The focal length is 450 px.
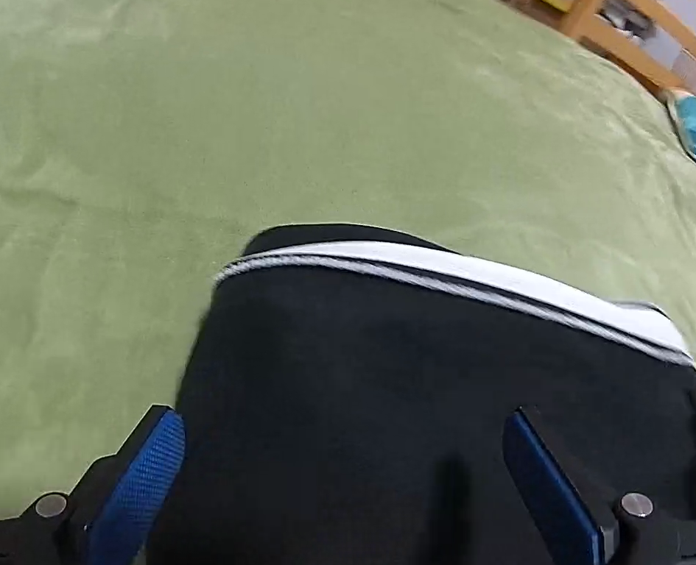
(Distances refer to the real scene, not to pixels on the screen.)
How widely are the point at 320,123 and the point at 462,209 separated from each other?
12.2 centimetres

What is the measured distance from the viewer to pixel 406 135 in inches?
14.04

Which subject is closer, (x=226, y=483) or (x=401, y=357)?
(x=226, y=483)

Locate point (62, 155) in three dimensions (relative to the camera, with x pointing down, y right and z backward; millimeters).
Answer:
(-77, -170, -225)

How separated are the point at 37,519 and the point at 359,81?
406 mm

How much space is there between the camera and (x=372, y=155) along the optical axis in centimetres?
32.2

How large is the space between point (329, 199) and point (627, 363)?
194 millimetres

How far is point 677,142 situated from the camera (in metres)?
0.839

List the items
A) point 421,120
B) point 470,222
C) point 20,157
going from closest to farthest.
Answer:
1. point 20,157
2. point 470,222
3. point 421,120

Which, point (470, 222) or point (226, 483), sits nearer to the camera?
point (226, 483)

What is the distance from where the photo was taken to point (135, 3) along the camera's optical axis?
0.370 metres

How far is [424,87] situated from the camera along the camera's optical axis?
16.91 inches

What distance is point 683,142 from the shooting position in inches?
33.03

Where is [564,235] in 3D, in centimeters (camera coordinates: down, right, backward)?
(-4.0, 18.4, -35.4)

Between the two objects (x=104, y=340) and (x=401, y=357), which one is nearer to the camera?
(x=401, y=357)

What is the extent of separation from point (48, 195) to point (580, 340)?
0.914 feet

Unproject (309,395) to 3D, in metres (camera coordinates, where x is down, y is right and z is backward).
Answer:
(0.034, -0.012, -0.134)

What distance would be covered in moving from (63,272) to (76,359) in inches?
1.85

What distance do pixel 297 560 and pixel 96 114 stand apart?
0.941 feet

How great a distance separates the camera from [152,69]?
0.304 meters

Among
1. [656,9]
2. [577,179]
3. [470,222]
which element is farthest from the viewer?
[656,9]

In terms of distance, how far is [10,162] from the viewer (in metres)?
0.209

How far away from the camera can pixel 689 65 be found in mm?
1190
